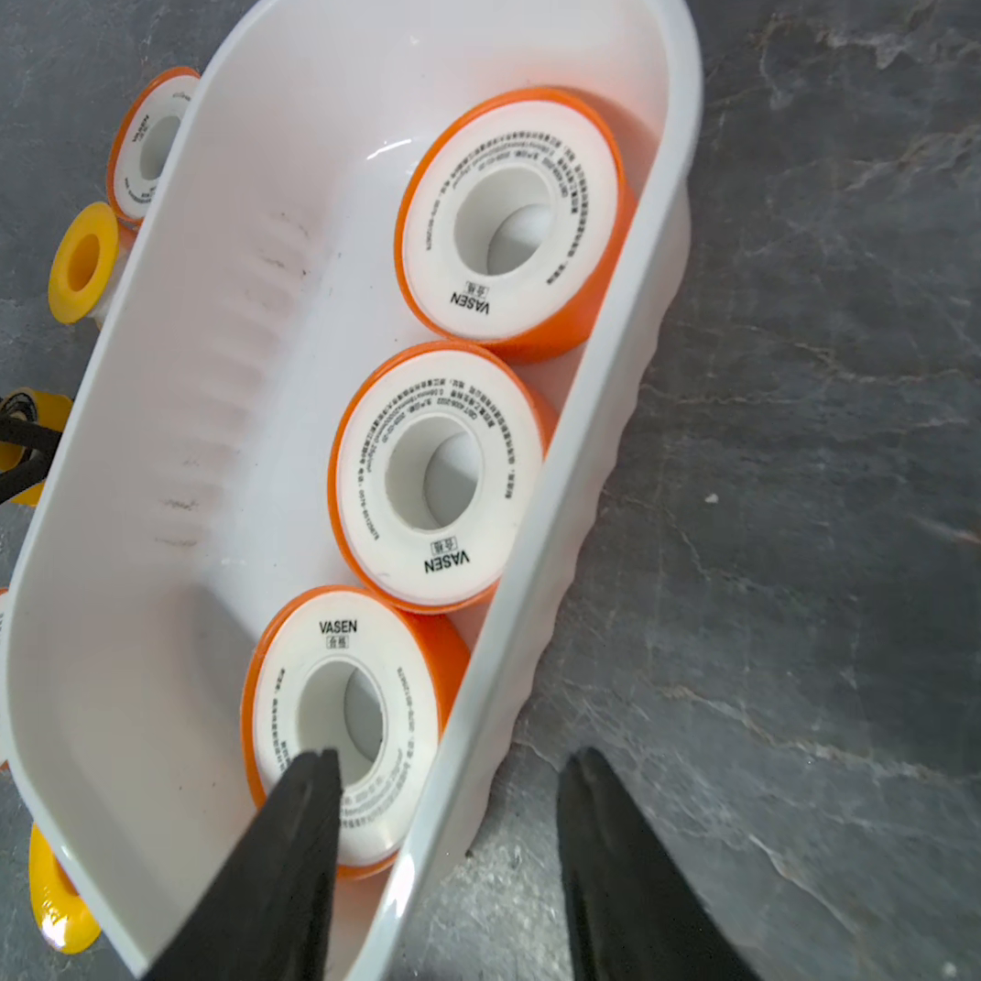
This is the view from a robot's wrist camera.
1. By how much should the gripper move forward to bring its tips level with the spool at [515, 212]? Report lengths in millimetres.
Approximately 129 millimetres.
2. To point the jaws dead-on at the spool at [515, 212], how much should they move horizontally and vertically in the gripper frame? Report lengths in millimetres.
19 millimetres right, then 60 millimetres up.
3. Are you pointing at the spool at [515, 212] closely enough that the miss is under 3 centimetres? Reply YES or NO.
NO
